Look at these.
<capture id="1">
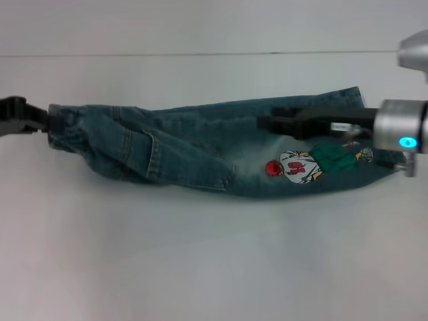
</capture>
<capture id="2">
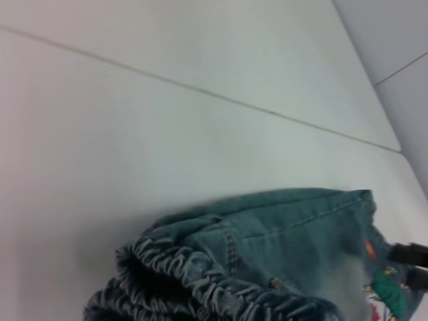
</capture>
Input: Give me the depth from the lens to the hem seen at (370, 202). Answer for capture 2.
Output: ~59.7 cm
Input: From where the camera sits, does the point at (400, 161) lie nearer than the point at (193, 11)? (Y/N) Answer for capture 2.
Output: N
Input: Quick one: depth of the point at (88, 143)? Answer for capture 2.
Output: ~33.7 cm
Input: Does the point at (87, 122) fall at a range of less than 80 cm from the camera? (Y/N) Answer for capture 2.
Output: Y
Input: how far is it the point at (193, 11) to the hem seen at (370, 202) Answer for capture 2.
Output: ~37.0 cm
